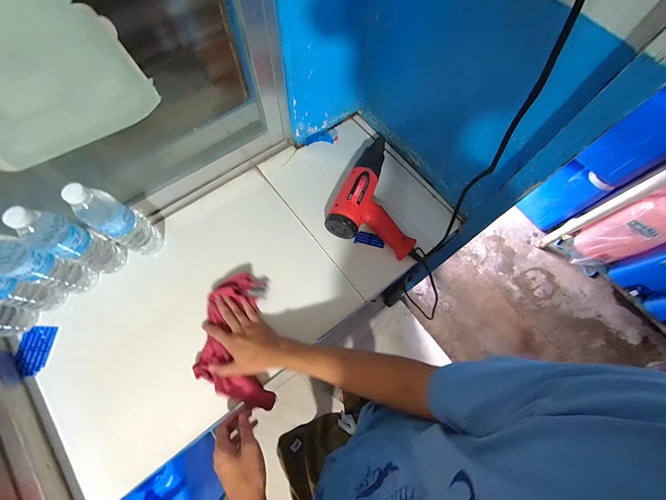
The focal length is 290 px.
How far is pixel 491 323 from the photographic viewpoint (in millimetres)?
1412

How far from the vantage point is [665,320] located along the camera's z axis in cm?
115.3

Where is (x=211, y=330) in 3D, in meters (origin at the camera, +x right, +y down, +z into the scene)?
(-0.227, 0.150, 0.536)

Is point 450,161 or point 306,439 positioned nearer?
point 450,161

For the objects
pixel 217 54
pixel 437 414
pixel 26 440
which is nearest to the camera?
pixel 437 414

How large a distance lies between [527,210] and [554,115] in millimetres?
1449

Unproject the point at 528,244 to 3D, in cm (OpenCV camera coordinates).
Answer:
(106.9, -3.1, 156.1)

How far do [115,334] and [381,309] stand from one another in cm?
106.2

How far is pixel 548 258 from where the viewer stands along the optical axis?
5.014 ft

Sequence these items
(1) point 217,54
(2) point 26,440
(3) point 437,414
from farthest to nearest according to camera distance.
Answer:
1. (1) point 217,54
2. (2) point 26,440
3. (3) point 437,414

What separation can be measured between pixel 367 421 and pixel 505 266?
137.9 cm

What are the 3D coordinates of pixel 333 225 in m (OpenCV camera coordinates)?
(0.001, -0.050, 0.581)

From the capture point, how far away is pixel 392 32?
1.851ft

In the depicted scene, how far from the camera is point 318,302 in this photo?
586 millimetres

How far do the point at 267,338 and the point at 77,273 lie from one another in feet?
1.261

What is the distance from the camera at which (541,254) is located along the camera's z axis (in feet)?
5.021

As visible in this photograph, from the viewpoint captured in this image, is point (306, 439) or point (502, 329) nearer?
point (306, 439)

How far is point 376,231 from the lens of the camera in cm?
61.5

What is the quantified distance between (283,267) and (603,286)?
1.726 m

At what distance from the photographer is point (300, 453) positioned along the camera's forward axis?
0.650 m

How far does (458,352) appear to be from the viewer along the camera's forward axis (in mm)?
1335

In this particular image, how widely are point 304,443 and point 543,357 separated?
4.126ft

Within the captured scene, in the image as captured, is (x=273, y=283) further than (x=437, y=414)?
Yes
